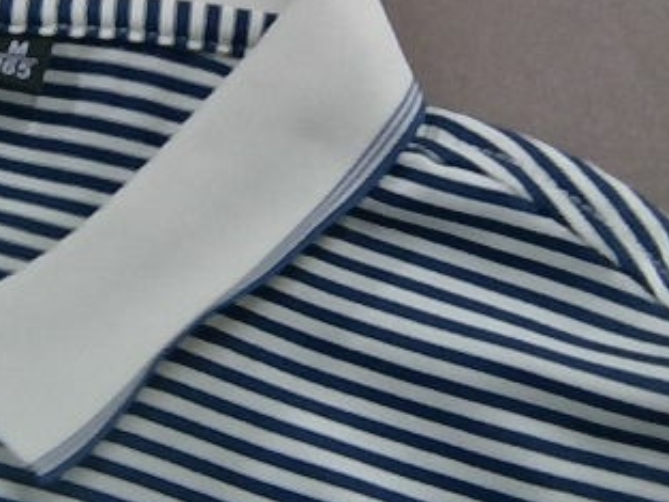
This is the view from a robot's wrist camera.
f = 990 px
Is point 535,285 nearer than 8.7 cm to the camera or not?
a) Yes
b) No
b

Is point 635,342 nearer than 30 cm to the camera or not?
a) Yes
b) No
a

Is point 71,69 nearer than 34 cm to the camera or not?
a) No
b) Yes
b

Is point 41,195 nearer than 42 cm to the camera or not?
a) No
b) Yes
b

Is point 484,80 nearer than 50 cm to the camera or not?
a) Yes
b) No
a

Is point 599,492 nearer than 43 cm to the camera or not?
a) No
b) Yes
b

